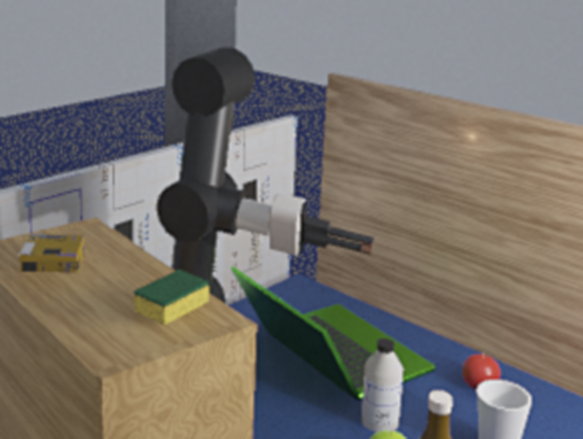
the camera and the laptop at pixel x=316, y=343 more than 3 feet apart? Answer yes or no. Yes
Check whether the sponge at pixel x=171, y=297 lies at a greater depth than the cup at pixel x=499, y=421. Answer yes or no. No
how far away is the cup at pixel x=499, y=421 from the sponge at pixel x=171, y=297
(in feet) Roughly is fine. About 2 feet
Tell me which of pixel x=173, y=341 and pixel x=391, y=214 sits nearer to the lens. Pixel x=173, y=341
